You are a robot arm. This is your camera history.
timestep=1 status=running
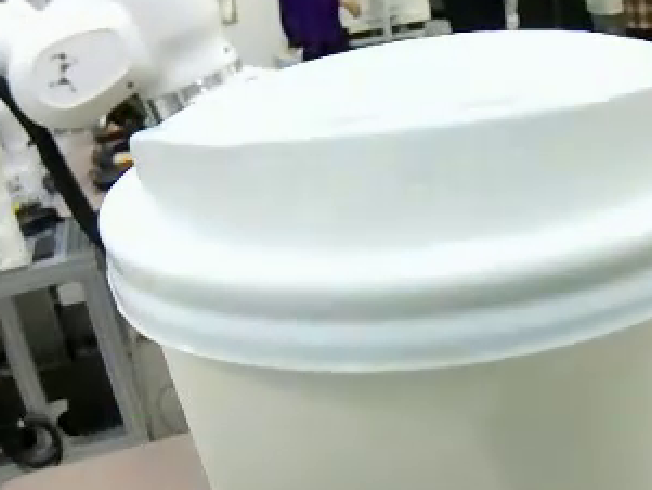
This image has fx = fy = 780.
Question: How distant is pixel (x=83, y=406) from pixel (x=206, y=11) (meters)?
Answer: 2.02 m

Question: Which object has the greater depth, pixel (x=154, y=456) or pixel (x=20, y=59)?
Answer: Pixel (x=154, y=456)

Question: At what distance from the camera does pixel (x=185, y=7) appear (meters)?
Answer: 0.58 m

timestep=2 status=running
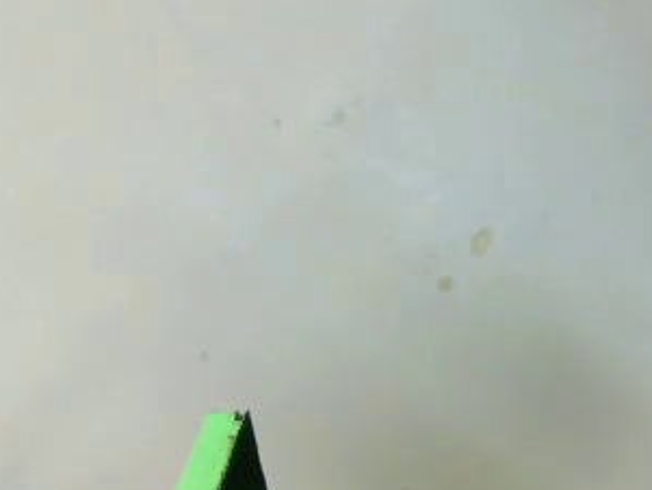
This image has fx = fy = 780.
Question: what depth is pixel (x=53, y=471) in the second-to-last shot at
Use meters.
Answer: 0.93 m

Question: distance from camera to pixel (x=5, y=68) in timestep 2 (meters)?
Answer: 0.35 m

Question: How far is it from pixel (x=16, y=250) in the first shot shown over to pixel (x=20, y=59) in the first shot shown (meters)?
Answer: 1.70 m

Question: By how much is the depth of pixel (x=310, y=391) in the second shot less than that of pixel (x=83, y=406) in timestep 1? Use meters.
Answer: 2.05 m

